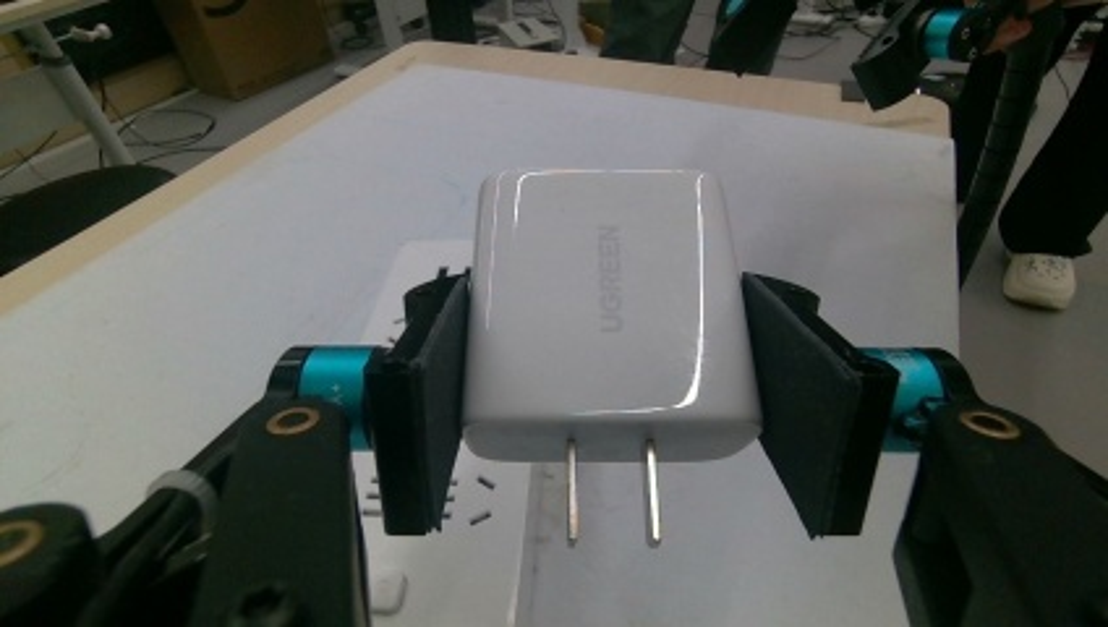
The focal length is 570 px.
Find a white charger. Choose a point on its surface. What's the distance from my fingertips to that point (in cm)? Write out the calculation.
Where the fingertips would meet: pixel (602, 351), depth ≈ 11.4 cm
White charger: pixel (610, 367), depth ≈ 9.1 cm
Ahead = object depth − fingertip depth = 9.1 − 11.4 = -2.3 cm
Right of the fingertips ≈ -0.1 cm
Down from the fingertips ≈ 0.1 cm
Distance = √(ahead² + right² + down²) = √((-2.3)² + (-0.1)² + 0.1²) = 2.3 cm
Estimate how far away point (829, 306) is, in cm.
30.5
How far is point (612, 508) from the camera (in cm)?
22.9
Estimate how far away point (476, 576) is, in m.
0.18
